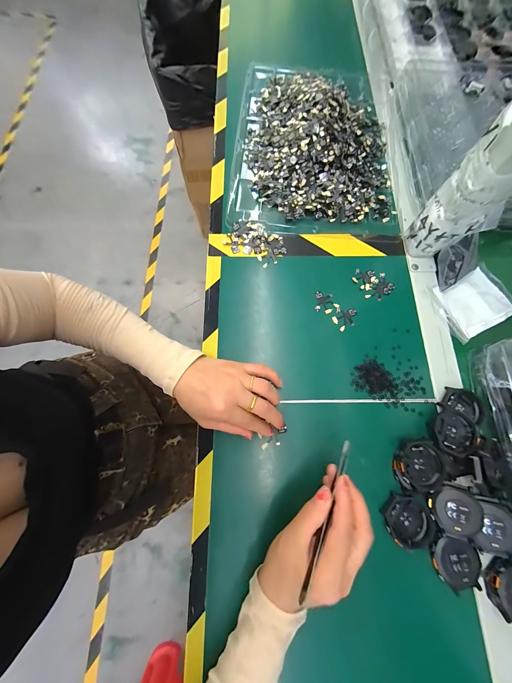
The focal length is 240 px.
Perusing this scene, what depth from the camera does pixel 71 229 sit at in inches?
50.20

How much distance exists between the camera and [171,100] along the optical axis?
2.359ft

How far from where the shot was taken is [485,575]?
0.264 m

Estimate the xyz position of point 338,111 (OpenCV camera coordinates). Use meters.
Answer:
(0.139, -0.391, 0.402)

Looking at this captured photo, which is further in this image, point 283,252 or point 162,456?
point 162,456

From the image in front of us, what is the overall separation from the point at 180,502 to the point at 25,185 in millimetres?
1802

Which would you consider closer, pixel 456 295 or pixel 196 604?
pixel 196 604

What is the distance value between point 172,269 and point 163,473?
1.062 metres

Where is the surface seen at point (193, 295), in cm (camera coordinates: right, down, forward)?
(-29.9, -22.7, 118.2)

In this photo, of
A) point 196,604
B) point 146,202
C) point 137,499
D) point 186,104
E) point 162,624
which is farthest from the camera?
point 146,202

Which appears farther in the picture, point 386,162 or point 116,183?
point 116,183

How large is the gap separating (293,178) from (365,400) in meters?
0.355

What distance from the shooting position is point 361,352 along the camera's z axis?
0.327 meters

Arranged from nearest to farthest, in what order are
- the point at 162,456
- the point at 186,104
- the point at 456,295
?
the point at 456,295
the point at 162,456
the point at 186,104

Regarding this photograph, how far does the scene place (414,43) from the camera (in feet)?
1.606

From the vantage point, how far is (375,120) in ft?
1.459

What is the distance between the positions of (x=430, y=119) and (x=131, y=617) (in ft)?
5.330

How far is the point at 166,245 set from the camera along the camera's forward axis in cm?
133.3

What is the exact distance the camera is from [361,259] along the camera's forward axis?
1.200 feet

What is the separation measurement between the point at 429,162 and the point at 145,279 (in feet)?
3.763

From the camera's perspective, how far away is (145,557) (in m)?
0.957

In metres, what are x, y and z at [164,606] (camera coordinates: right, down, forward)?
(-0.330, 0.954, 0.913)

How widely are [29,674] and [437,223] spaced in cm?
156.0
